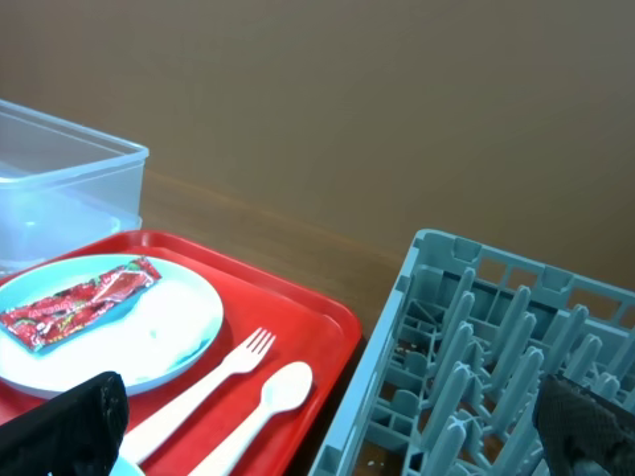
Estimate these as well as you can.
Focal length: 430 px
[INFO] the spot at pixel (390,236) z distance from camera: 0.63 metres.
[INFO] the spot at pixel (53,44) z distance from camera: 0.73 metres.
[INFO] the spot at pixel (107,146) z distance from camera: 0.52 metres.
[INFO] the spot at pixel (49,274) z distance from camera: 0.40 metres.
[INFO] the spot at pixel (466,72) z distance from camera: 0.52 metres.
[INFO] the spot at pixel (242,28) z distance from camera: 0.61 metres.
